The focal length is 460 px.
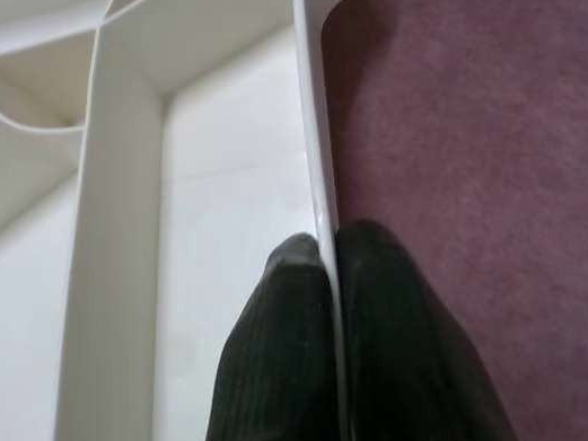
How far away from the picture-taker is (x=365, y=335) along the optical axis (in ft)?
0.21

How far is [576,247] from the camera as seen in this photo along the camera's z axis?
149mm

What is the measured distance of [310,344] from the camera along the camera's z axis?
0.06m

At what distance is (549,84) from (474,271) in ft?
0.25

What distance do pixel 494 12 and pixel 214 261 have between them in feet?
0.47

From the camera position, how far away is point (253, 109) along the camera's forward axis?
0.524ft

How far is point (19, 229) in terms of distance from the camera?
0.592 ft

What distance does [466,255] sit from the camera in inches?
6.10

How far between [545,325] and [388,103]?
9.5cm

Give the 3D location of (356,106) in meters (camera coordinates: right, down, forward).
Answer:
(0.024, -0.045, 0.180)

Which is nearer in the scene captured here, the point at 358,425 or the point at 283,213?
the point at 358,425

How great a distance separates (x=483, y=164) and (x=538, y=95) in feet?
0.11

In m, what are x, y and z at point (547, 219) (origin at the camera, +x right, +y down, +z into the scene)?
(0.085, 0.000, 0.153)

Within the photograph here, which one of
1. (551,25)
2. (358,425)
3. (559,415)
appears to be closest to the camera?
(358,425)

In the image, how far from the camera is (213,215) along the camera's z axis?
0.15m

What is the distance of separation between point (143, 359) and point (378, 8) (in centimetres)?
16.1

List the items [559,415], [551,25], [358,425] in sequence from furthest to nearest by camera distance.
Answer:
[551,25] → [559,415] → [358,425]

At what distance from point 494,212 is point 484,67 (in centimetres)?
5.8

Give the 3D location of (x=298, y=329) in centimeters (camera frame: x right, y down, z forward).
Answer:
(0.1, 1.5, 6.5)

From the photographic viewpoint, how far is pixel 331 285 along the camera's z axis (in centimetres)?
7.4

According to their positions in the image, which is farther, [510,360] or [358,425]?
[510,360]

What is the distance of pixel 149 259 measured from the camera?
0.504 ft
